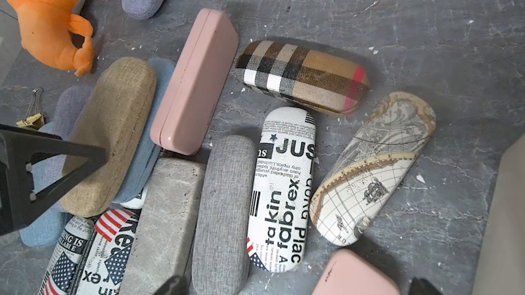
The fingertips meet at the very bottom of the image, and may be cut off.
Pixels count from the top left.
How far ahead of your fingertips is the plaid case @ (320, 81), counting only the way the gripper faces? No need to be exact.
23 cm

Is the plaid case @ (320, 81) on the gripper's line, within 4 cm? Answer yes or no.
Yes

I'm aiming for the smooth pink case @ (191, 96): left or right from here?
Left

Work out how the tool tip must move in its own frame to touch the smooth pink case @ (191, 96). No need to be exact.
Left: 12 cm / down: 2 cm / forward: 23 cm

